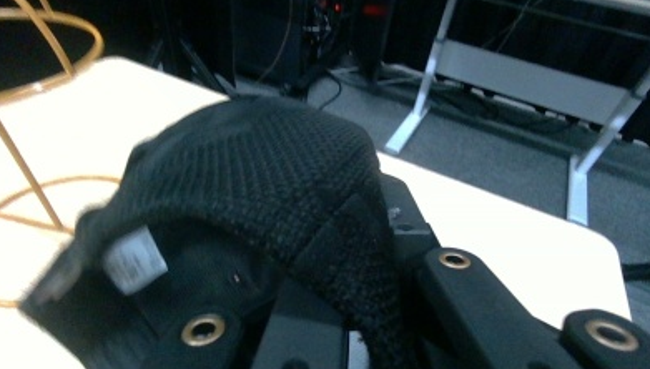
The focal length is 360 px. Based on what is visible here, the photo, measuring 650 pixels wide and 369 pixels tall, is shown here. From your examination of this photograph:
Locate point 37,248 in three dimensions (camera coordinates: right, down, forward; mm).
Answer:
(-266, 59, 335)

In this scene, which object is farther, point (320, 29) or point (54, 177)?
point (320, 29)

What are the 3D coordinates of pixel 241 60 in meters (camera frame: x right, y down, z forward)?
(-0.396, -0.592, 1.734)

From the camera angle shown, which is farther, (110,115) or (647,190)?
(647,190)

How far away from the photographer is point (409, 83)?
206.5cm

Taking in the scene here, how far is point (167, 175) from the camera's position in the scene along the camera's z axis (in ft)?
0.25

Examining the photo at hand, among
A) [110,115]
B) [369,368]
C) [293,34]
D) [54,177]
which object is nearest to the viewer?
[369,368]

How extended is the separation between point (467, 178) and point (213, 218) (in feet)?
5.11

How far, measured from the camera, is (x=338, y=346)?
5.4cm

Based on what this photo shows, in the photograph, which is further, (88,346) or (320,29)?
(320,29)

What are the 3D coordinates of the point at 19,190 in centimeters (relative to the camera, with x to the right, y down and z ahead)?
(-32.5, 0.6, 38.6)

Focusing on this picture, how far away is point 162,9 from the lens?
138.7cm

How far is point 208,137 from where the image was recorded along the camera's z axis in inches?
3.35

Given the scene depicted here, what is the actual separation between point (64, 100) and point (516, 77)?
5.134ft

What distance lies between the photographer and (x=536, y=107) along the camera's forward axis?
6.384ft

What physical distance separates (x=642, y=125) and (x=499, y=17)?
93.1 centimetres

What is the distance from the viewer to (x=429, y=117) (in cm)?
184.2

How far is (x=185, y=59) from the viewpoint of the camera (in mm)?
1578

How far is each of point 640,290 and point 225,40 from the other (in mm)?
1720

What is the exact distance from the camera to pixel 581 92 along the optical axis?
142.3cm

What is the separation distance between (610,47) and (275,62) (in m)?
1.46

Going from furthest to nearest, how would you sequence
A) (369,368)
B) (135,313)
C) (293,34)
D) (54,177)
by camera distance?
(293,34) → (54,177) → (135,313) → (369,368)

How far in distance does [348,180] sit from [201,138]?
0.04 meters
